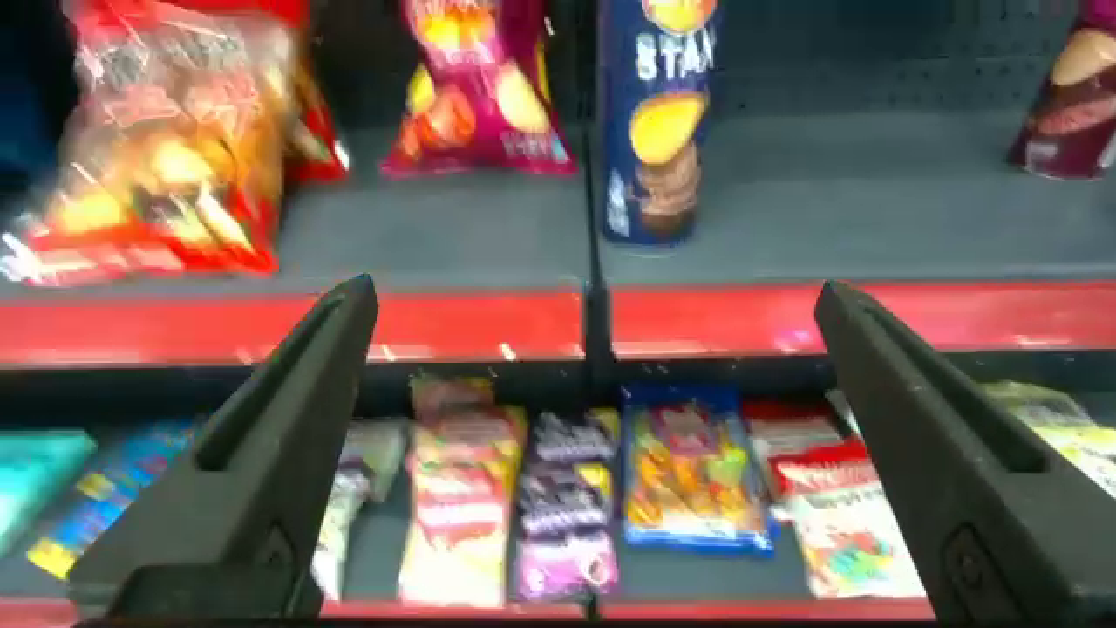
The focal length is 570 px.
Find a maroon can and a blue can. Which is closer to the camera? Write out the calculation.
Maroon can: at (1064, 149), depth ≈ 43.4 cm
Blue can: at (656, 46), depth ≈ 29.4 cm
Compare the depths: 29.4 < 43.4
Answer: blue can
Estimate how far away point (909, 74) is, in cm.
55.3
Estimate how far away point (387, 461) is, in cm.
73.6
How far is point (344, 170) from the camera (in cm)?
50.4
